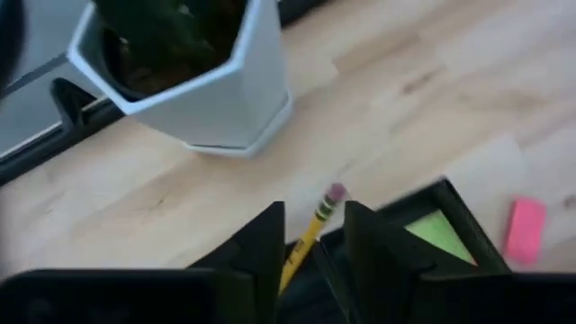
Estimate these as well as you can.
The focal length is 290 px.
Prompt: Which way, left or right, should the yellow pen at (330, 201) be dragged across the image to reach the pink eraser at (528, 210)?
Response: right

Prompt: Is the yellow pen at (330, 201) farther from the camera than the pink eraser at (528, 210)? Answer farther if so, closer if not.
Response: closer

